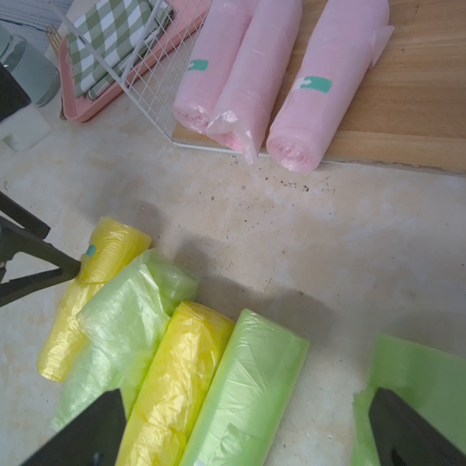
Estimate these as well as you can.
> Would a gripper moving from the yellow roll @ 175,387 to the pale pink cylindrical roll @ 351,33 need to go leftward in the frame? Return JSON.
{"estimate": "no"}
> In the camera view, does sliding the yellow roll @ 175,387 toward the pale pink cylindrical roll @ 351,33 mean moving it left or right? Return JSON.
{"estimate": "right"}
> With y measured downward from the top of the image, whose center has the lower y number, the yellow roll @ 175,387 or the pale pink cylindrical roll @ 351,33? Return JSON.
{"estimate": "the pale pink cylindrical roll"}
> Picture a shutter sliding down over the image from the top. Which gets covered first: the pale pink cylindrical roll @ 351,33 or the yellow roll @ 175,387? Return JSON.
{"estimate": "the pale pink cylindrical roll"}
